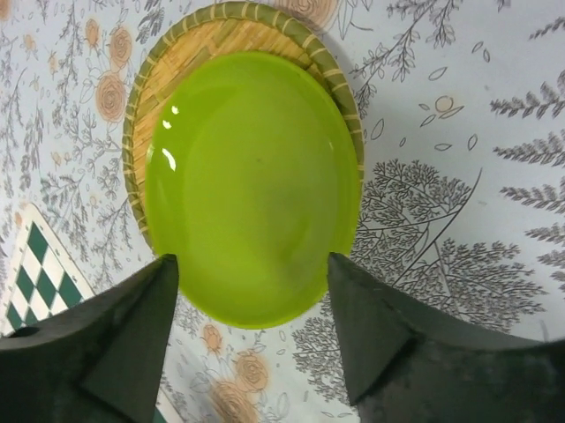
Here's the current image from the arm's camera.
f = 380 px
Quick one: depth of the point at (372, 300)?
9.6 centimeters
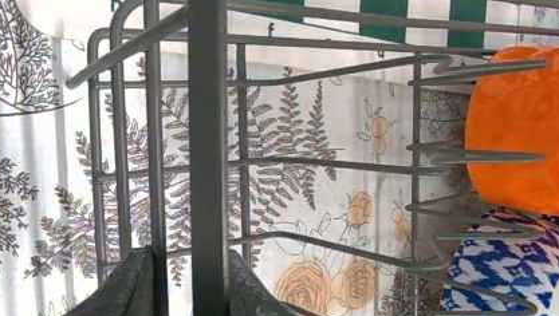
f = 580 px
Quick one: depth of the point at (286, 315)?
9.7 centimeters
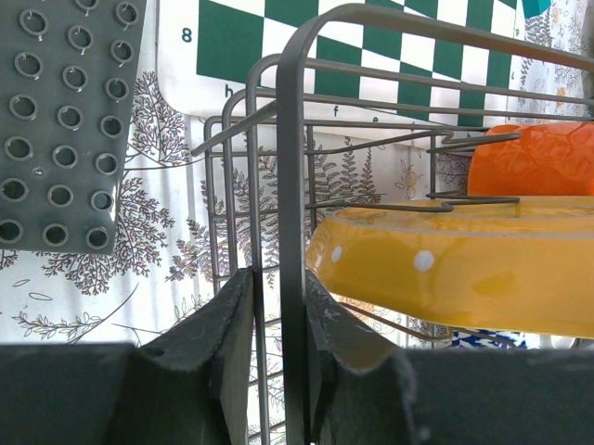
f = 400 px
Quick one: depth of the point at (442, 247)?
12.4 centimeters
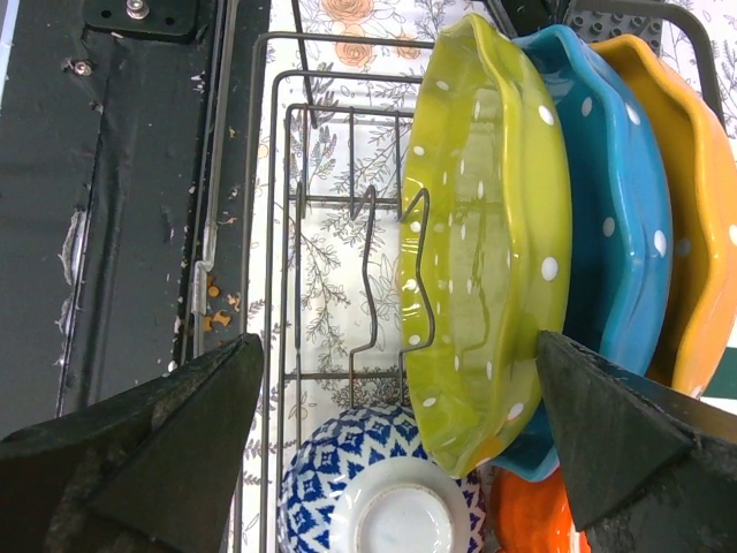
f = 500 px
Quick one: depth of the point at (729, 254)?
14.3 centimeters
